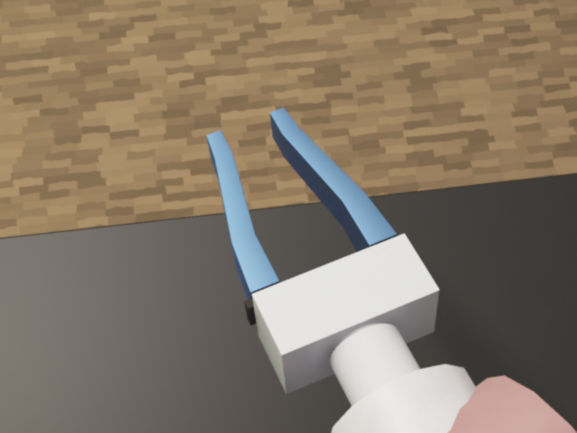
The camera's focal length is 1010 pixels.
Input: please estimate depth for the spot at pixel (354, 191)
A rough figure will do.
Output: about 59 cm
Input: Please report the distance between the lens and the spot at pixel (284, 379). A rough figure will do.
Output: about 54 cm
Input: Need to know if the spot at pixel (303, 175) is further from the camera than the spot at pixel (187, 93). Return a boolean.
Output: false
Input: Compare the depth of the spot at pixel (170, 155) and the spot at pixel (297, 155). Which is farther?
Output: the spot at pixel (170, 155)
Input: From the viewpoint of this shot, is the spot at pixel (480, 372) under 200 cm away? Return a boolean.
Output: true
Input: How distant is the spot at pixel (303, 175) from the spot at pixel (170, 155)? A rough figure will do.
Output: about 108 cm
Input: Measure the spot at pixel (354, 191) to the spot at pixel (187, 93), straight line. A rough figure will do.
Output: about 117 cm
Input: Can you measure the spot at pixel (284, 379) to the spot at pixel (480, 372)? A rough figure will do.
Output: about 29 cm
